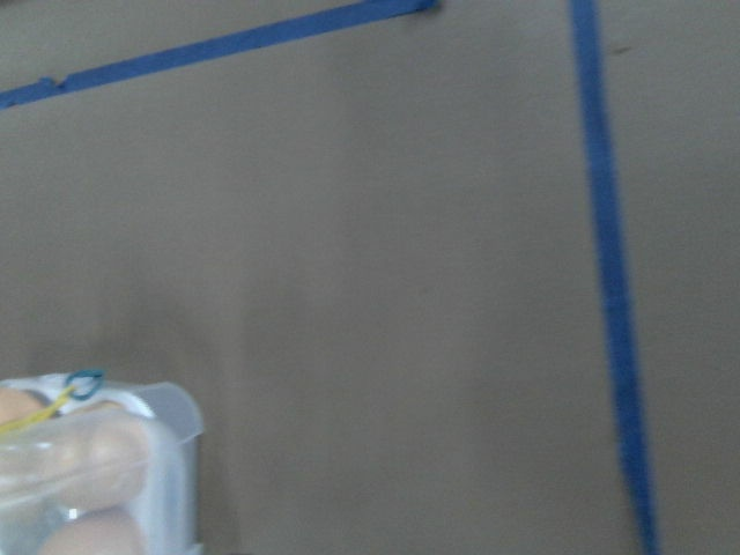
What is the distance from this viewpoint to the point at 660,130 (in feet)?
0.653

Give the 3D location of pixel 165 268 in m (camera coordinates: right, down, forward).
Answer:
(-0.102, -0.003, 0.266)

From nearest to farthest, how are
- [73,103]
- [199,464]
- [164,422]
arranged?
[164,422] < [199,464] < [73,103]

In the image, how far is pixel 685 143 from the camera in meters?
0.196

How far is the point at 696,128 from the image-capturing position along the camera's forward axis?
0.640 feet

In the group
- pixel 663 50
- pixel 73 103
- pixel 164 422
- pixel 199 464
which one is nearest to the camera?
pixel 663 50

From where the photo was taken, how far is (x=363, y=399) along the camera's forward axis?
0.233 m

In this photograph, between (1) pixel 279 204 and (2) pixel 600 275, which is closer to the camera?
(2) pixel 600 275

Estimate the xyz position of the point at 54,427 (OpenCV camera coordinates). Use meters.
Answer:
(-0.130, 0.062, 0.219)

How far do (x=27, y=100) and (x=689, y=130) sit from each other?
1.076 ft

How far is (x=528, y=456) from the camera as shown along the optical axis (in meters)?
0.212

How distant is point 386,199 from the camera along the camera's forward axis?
0.231m

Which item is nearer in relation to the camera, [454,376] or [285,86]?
[454,376]

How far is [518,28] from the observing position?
216mm

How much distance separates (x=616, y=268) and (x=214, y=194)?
0.181 m

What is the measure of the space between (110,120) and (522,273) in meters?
0.221

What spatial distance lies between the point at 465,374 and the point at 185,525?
151mm

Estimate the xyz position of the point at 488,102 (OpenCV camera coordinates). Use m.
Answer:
(0.048, -0.071, 0.219)

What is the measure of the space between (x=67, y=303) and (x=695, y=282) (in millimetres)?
295

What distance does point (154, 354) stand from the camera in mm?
267

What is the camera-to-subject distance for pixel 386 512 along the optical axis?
0.229 meters

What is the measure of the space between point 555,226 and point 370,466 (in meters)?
0.127
